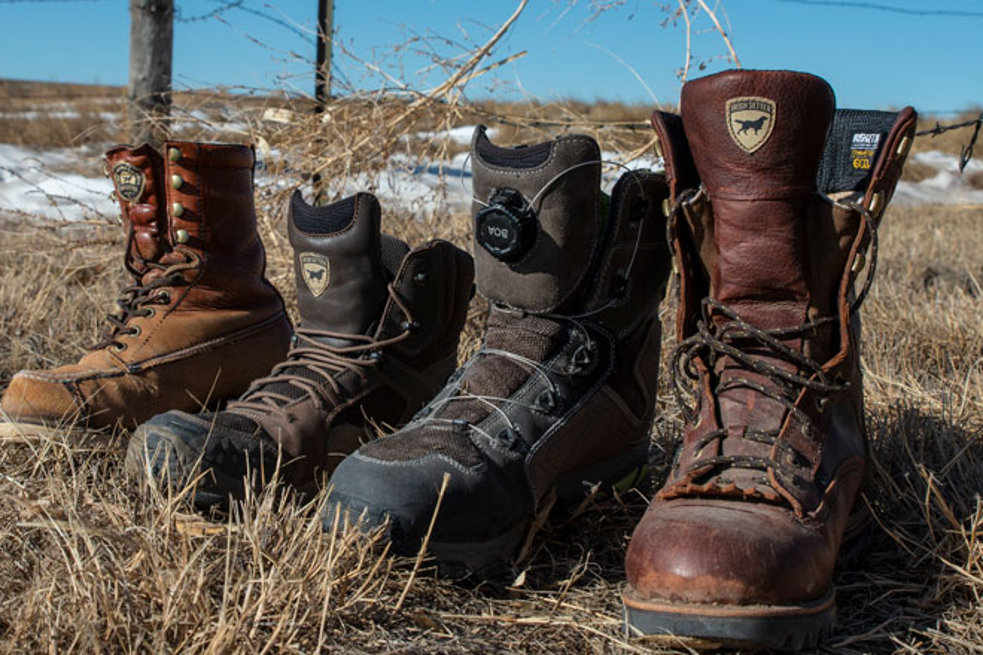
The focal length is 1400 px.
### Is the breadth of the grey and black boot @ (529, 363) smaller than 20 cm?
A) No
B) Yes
B

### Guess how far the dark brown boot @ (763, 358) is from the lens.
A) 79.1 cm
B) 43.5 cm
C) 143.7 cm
A

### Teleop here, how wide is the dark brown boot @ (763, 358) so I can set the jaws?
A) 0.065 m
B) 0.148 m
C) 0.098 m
C

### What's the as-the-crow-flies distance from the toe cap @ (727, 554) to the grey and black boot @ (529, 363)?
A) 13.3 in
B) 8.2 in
B

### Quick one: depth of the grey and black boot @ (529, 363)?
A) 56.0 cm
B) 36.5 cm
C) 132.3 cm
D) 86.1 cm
D

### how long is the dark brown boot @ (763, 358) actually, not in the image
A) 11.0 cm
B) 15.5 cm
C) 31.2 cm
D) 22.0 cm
C

